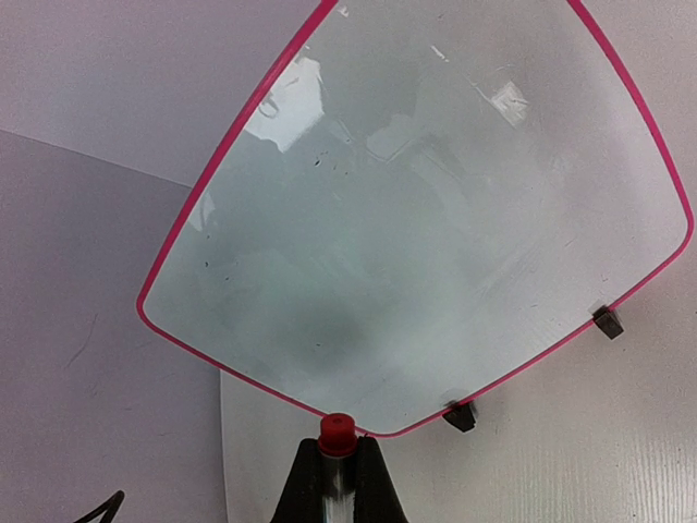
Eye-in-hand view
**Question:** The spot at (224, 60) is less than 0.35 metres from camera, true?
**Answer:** No

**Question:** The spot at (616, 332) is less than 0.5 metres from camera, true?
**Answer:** Yes

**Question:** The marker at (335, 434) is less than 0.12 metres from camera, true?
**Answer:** Yes

